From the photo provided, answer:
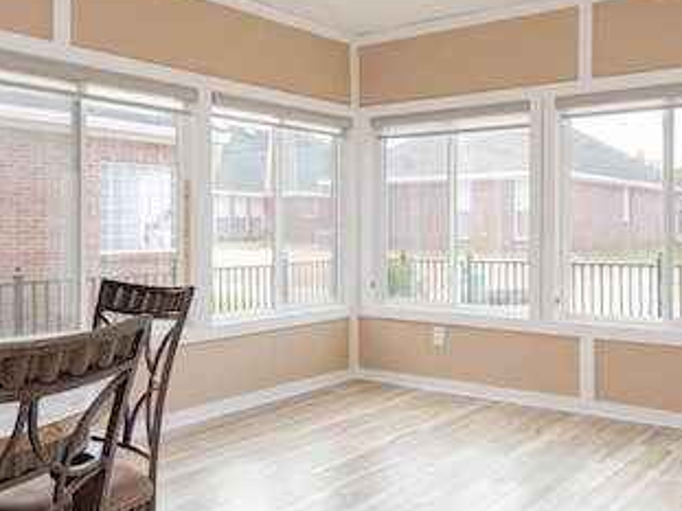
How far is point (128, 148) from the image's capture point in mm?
4542

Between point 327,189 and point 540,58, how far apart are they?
196 centimetres

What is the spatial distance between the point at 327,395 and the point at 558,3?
3.18 m

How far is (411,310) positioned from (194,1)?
2691 mm

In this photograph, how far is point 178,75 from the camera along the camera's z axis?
4624mm

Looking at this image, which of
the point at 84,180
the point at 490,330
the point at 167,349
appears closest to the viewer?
the point at 167,349

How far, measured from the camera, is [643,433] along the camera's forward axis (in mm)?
4265

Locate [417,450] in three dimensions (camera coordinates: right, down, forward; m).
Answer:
(0.44, 1.08, 4.09)

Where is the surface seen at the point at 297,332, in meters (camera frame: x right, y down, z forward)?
(-0.30, 0.56, 5.45)

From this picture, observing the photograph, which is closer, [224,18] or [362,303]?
[224,18]

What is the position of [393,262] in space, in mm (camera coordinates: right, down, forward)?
(435, 49, 5864)

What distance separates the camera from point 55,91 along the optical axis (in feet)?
13.4

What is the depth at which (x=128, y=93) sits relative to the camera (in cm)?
437

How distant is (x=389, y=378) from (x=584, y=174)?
2176 millimetres

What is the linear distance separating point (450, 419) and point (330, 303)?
1566 millimetres

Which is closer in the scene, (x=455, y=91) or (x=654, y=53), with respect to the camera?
(x=654, y=53)

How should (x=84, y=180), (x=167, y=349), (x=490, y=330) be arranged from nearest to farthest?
(x=167, y=349) < (x=84, y=180) < (x=490, y=330)

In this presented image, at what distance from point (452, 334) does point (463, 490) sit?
77.6 inches

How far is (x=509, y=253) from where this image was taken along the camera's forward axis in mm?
5188

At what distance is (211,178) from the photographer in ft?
15.9

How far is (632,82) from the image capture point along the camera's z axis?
441 centimetres

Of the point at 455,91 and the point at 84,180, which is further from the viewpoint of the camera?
the point at 455,91

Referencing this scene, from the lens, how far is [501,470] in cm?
374
